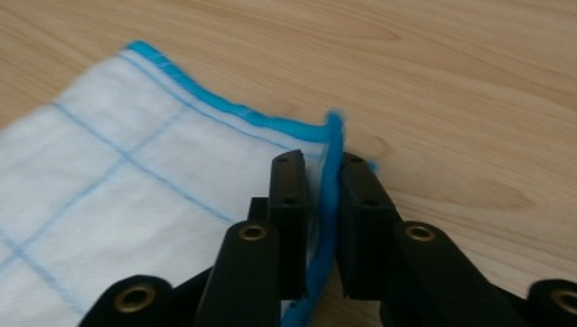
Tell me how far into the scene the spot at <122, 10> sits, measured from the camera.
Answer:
18.8 cm
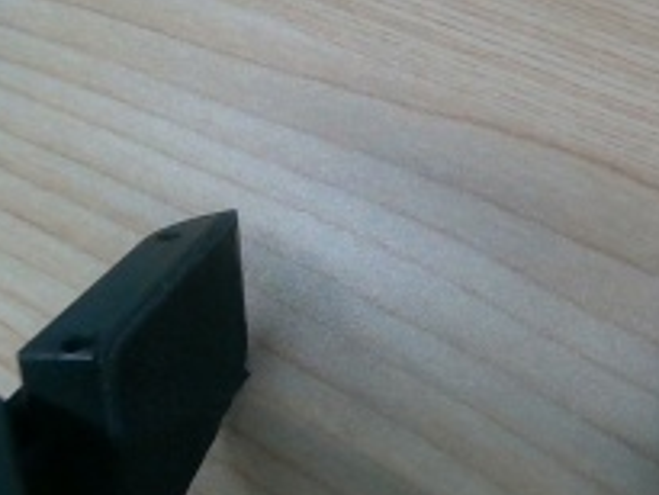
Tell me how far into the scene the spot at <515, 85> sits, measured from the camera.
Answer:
12.3 cm
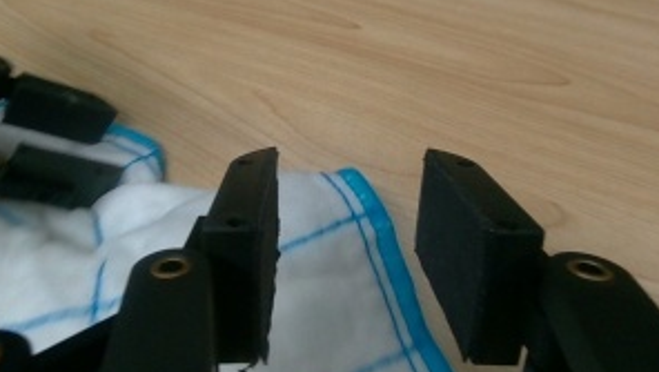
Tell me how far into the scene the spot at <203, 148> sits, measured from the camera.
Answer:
21.1 cm
